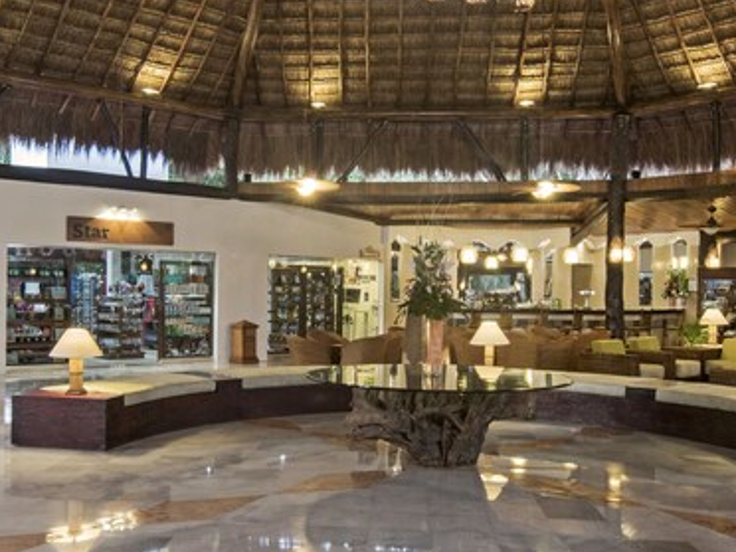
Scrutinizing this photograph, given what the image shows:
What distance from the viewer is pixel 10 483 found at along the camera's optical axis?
6.19 metres

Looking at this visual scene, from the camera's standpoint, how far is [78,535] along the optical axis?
498 centimetres

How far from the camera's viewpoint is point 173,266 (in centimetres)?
1565

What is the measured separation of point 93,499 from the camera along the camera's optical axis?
5829 mm

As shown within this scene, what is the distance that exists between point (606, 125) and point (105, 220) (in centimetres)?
877

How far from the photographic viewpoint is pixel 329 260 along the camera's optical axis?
1732 cm

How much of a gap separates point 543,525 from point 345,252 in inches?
479

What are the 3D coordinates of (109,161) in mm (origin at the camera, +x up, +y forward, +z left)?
(1940, 14494, 4444)

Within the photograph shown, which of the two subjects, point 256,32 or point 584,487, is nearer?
point 584,487

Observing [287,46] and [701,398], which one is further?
[287,46]

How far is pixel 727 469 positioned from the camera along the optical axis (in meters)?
7.45

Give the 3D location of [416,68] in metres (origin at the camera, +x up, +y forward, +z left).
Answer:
(3.52, 14.92, -0.76)

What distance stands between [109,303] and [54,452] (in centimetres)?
808

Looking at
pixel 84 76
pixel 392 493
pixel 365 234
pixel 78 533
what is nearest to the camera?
pixel 78 533

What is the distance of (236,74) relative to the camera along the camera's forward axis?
48.2ft

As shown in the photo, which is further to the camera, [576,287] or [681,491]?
[576,287]

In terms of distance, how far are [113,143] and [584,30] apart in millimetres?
8049

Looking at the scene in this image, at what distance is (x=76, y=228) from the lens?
13919 millimetres

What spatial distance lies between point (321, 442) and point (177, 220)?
25.1ft

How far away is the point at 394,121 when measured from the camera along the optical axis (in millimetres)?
15474

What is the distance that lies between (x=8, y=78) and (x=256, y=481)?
29.7 feet

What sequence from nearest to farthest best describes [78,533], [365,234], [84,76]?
[78,533] < [84,76] < [365,234]

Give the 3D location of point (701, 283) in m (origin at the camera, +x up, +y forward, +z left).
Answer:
(-0.19, 18.66, -6.87)
